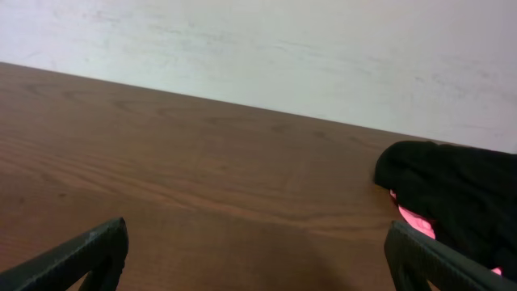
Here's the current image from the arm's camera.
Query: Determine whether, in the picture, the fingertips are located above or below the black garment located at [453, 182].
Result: below
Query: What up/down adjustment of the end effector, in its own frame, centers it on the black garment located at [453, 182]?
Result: down by 13.5 centimeters
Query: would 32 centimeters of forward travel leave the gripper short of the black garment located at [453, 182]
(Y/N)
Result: N
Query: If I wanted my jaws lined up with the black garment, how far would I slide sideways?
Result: right by 28.4 centimeters
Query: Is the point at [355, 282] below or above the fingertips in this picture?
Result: below
